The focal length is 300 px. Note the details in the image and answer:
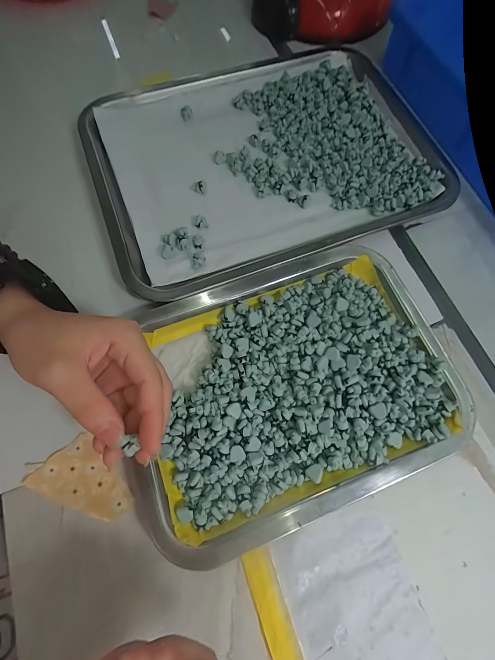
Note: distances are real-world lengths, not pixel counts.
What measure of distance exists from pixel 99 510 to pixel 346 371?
214 mm

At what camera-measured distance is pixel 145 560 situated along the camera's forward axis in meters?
0.213

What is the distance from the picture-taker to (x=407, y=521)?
0.223 metres

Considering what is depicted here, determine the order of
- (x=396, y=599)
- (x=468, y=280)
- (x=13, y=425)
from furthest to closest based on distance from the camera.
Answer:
(x=13, y=425) > (x=468, y=280) > (x=396, y=599)

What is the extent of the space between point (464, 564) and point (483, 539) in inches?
0.93

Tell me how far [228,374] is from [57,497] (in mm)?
157

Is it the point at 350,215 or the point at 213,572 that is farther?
the point at 350,215

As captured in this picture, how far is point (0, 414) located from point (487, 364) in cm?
54.3

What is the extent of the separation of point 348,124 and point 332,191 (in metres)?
0.101

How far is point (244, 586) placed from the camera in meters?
0.210

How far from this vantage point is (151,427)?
168 millimetres

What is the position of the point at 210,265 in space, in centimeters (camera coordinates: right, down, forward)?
(-3.4, -6.1, 28.0)

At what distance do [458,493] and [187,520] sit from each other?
20.6cm

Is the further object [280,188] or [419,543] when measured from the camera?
[280,188]

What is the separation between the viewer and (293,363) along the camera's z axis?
0.241 meters

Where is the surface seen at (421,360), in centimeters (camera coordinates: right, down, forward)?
(14.4, 2.5, 24.7)

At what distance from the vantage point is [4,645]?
23.6 cm

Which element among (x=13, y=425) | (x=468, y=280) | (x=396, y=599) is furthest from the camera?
(x=13, y=425)

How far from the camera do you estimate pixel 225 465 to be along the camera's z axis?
223 millimetres

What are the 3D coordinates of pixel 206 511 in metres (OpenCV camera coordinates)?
(-0.030, 0.131, 0.215)

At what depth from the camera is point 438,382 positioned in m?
0.239

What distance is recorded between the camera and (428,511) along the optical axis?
22.6cm
